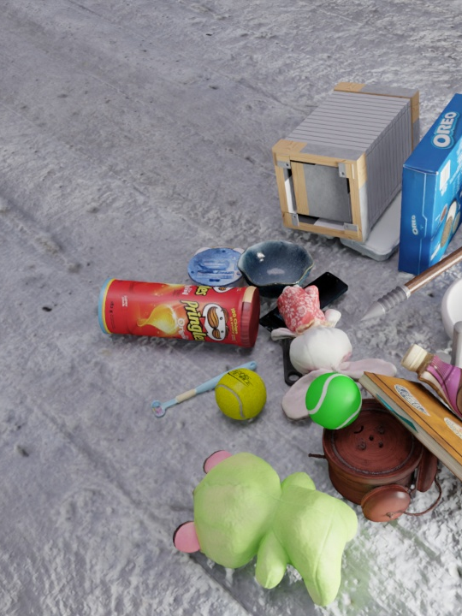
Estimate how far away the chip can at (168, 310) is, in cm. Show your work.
Edge pixels: (98, 309), (259, 318)
Physical span across the view ≈ 22.8 cm
Apparent span = √((259 - 98)² + (318 - 309)²) = 161 px
Focal length ≈ 790 px
Distance from the camera = focal length × physical span / apparent span = 790 × 22.8 / 161 = 111.9 cm
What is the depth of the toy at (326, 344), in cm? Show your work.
Edge pixels: (283, 290), (396, 374)
Physical span across the view ≈ 18.8 cm
Apparent span = √((396 - 283)² + (374 - 290)²) = 141 px
Distance from the camera = focal length × physical span / apparent span = 790 × 18.8 / 141 = 105.3 cm
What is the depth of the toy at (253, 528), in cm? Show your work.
Edge pixels: (193, 491), (343, 554)
Physical span across the view ≈ 17.8 cm
Apparent span = √((343 - 193)² + (554 - 491)²) = 163 px
Distance from the camera = focal length × physical span / apparent span = 790 × 17.8 / 163 = 86.3 cm
